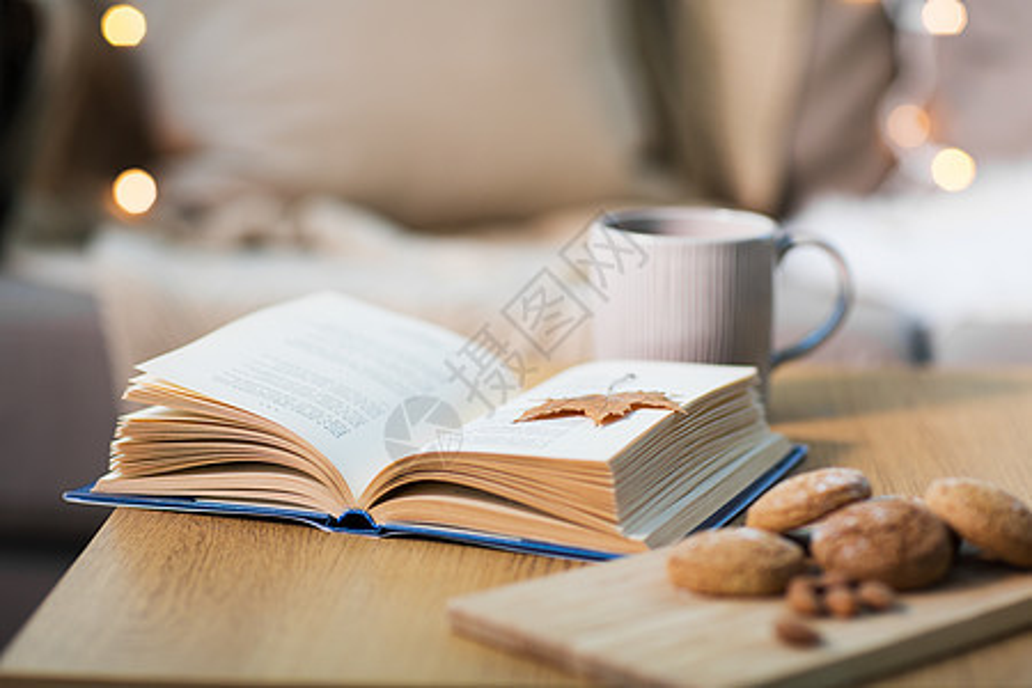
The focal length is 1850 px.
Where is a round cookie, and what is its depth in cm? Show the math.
Position in the image: (735, 563)
Edge pixels: (668, 563), (801, 560)
Size in the image = √((801 - 668)² + (563 - 560)²) = 133 px
Actual size ≈ 4.6 cm
Distance = focal length × actual size / size in the image = 1850 × 4.6 / 133 = 64.0 cm
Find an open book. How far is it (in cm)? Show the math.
Position in the image: (432, 439)
Edge pixels: (122, 418), (796, 459)
Size in the image = √((796 - 122)² + (459 - 418)²) = 675 px
Actual size ≈ 27.1 cm
Distance = focal length × actual size / size in the image = 1850 × 27.1 / 675 = 74.3 cm
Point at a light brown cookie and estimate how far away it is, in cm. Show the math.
Position in the image: (884, 542)
Edge pixels: (815, 537), (952, 551)
Size in the image = √((952 - 815)² + (551 - 537)²) = 138 px
Actual size ≈ 4.9 cm
Distance = focal length × actual size / size in the image = 1850 × 4.9 / 138 = 65.7 cm
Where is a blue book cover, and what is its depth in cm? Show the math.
Position in the image: (443, 535)
Edge pixels: (72, 501), (801, 459)
Size in the image = √((801 - 72)² + (501 - 459)²) = 730 px
Actual size ≈ 28.9 cm
Distance = focal length × actual size / size in the image = 1850 × 28.9 / 730 = 73.2 cm
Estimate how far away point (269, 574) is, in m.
0.69
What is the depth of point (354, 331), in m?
0.83
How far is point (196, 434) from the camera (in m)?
0.74
